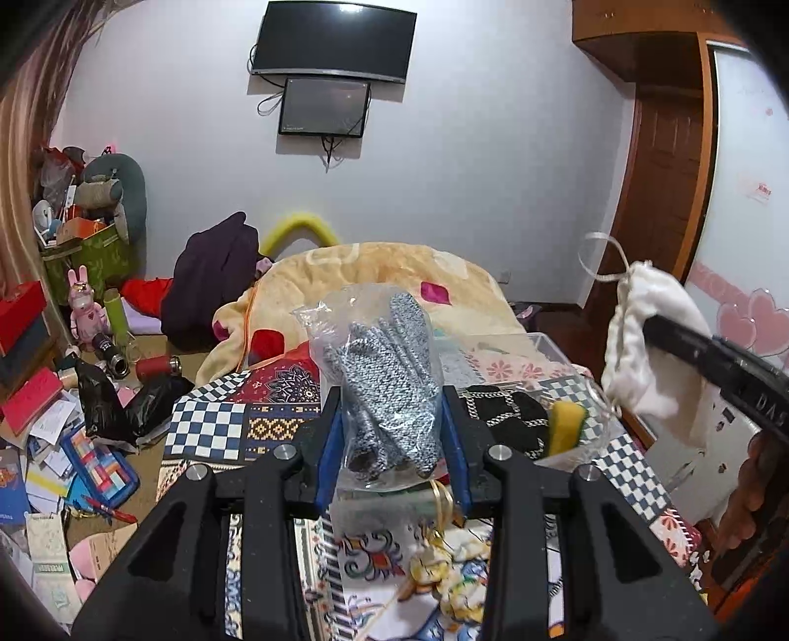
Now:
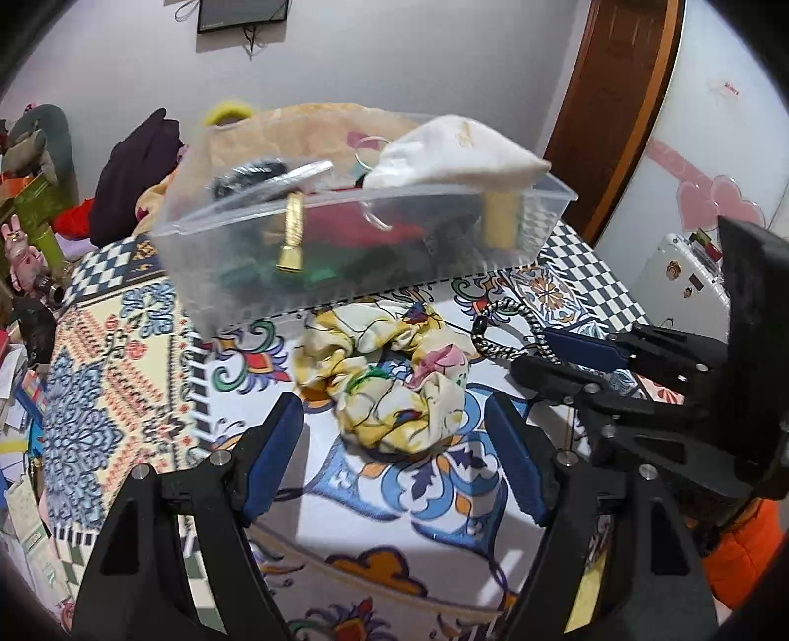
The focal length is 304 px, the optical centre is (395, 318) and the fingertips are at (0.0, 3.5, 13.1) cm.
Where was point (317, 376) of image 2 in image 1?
[429, 580]
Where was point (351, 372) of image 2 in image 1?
[452, 579]
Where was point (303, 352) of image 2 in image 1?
[420, 564]
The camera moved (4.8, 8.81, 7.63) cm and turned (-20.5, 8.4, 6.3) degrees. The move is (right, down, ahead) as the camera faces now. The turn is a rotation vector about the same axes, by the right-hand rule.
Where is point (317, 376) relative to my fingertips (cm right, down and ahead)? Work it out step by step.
In image 1: (429, 580)
Lens distortion: too large to triangulate
Estimated depth ≈ 13.0 cm
Right of the camera = (x - centre x) × depth / focal length = (317 - 395) × 13.0 / 304 = -3.3 cm
Down from the camera = (y - centre y) × depth / focal length = (376 - 318) × 13.0 / 304 = 2.5 cm
Offset = (right, down, depth) - fingertips = (-3.3, 2.5, 13.0) - (0.0, 3.5, 13.1) = (-3.3, -1.0, -0.1) cm
Between the fingers? maybe
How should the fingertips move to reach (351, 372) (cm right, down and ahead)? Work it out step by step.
In image 1: (452, 579)
Lens distortion: too large to triangulate
Estimated depth ≈ 12.8 cm
Right of the camera = (x - centre x) × depth / focal length = (351 - 395) × 12.8 / 304 = -1.9 cm
Down from the camera = (y - centre y) × depth / focal length = (372 - 318) × 12.8 / 304 = 2.3 cm
Offset = (right, down, depth) - fingertips = (-1.9, 2.3, 12.8) - (0.0, 3.5, 13.1) = (-1.9, -1.2, -0.3) cm
Between the fingers? maybe
